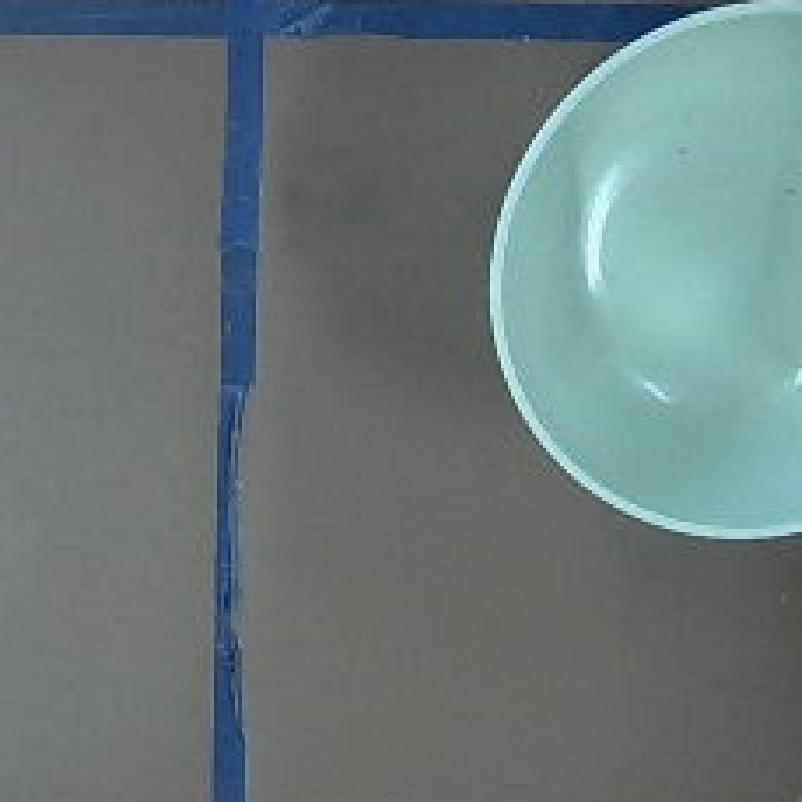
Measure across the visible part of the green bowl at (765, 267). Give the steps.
Real span ≈ 13.5 cm
Edges: (759, 1), (759, 537)
Apparent span = 537 − 1 = 536 px
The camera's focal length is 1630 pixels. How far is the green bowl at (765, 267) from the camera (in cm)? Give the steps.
Depth = focal length × real span ÷ apparent span = 1630 × 13.5 ÷ 536 = 41.1 cm
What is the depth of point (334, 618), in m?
0.48
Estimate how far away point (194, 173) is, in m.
0.45
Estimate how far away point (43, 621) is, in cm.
47.6
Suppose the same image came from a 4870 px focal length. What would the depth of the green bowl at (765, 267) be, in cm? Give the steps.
Depth = focal length × real span ÷ apparent span = 4870 × 13.5 ÷ 536 = 122.7 cm
